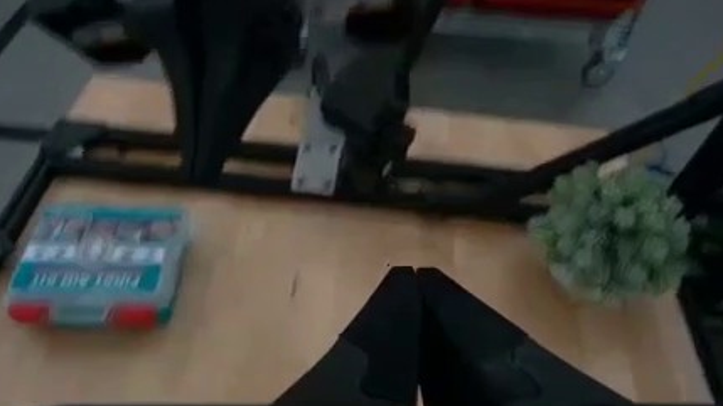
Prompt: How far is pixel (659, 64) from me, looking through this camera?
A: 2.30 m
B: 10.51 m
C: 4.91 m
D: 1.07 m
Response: A

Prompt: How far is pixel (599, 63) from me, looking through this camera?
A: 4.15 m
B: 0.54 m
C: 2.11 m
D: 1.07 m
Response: C

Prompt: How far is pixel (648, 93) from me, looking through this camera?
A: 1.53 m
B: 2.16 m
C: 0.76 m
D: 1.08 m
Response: B

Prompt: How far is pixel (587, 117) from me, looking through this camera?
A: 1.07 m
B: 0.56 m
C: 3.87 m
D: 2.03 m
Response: D

